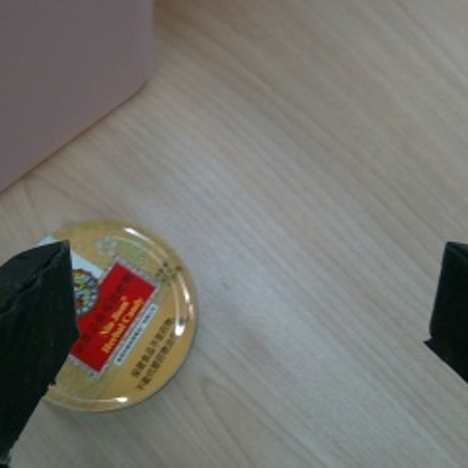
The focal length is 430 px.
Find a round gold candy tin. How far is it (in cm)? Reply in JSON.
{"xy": [135, 297], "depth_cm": 15.4}
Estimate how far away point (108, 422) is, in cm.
16.4
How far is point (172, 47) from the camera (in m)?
0.22
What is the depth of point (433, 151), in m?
0.22
